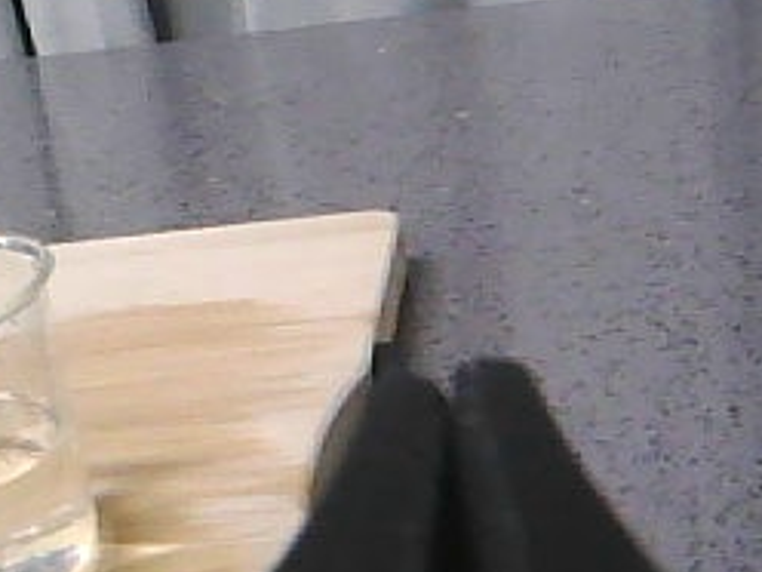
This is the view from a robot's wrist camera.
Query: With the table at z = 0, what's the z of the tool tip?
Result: ~4.5 in.
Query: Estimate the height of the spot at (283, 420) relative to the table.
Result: ~0.7 in.
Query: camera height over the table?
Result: ~7.0 in.
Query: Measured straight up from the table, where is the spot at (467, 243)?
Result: ~0.0 in.
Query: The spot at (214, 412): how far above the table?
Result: ~0.7 in.
